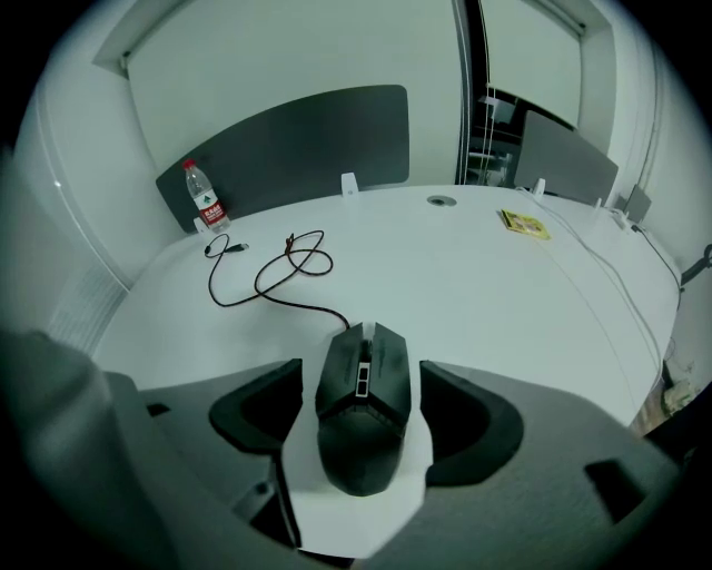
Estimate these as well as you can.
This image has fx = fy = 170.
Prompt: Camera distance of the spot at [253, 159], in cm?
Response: Around 32.8cm

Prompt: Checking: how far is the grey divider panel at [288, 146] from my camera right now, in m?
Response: Around 0.316m

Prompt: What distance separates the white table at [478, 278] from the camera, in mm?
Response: Around 176mm

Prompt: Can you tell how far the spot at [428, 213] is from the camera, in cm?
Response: Around 29.5cm

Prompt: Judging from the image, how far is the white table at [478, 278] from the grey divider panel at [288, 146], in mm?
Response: Around 462mm

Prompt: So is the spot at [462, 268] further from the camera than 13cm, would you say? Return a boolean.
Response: True

